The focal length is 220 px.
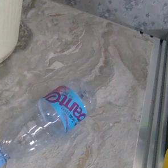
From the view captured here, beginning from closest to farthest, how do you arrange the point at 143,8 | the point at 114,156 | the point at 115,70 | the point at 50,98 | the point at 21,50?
the point at 50,98 → the point at 114,156 → the point at 21,50 → the point at 115,70 → the point at 143,8

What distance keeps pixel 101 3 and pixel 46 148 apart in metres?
0.49

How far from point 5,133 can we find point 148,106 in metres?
0.29

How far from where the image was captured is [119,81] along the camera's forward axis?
20.20 inches

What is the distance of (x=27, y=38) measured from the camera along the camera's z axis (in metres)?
0.52

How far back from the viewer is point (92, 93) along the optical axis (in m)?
0.47

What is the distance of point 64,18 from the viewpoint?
1.975 feet

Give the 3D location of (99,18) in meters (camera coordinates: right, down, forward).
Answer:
(0.043, -0.184, 0.638)

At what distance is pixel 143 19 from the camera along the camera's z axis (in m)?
0.69

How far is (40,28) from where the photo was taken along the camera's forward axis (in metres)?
0.56

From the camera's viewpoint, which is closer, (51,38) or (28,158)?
(28,158)

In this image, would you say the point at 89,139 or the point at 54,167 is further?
the point at 89,139

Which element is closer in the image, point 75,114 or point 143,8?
point 75,114

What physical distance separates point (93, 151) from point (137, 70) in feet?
0.78

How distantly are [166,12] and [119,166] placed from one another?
468 mm

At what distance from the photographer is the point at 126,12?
2.271ft

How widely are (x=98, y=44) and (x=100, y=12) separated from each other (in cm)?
19.4

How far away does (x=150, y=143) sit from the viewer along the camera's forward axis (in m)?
0.44

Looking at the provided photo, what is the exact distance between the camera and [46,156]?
14.45 inches

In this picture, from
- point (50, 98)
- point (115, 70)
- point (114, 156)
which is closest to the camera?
point (50, 98)

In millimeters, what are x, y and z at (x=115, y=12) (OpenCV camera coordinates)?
(97, -221, 701)

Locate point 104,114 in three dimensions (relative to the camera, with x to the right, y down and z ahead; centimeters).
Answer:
(3.9, 5.9, 44.8)

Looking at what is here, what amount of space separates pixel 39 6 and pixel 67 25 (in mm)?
105
